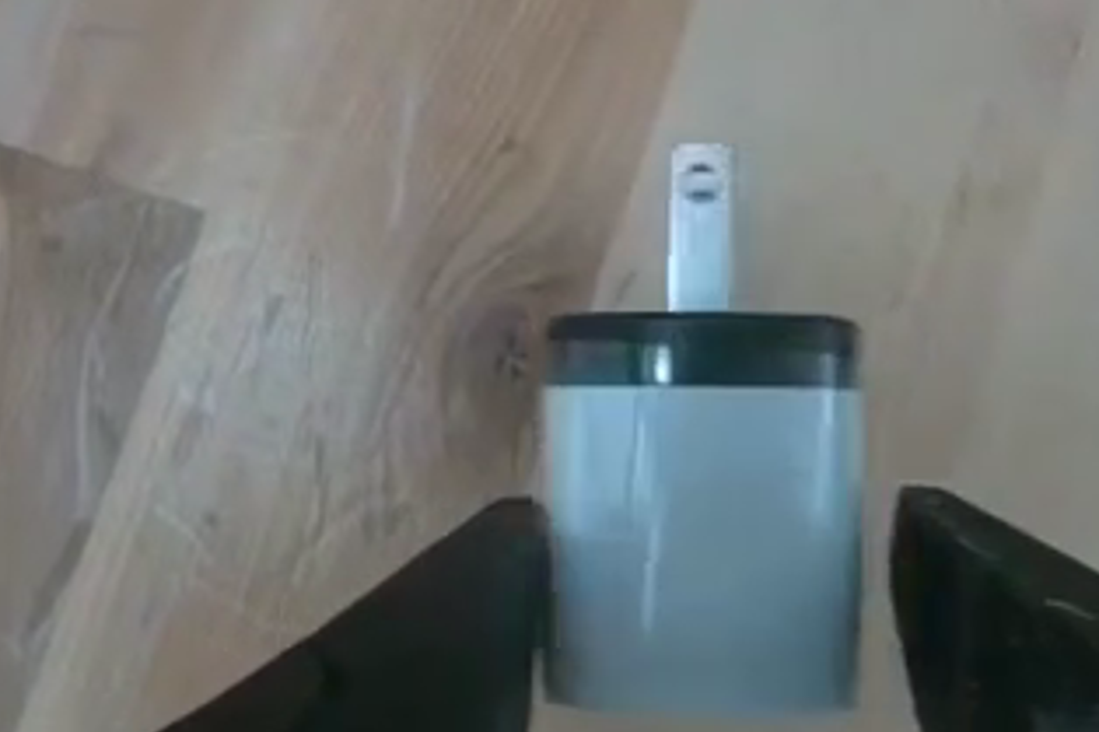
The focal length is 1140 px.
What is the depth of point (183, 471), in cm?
12.4
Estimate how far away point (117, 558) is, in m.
0.122
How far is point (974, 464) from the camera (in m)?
0.125
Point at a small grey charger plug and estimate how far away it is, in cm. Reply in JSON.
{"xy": [698, 513], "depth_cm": 9.5}
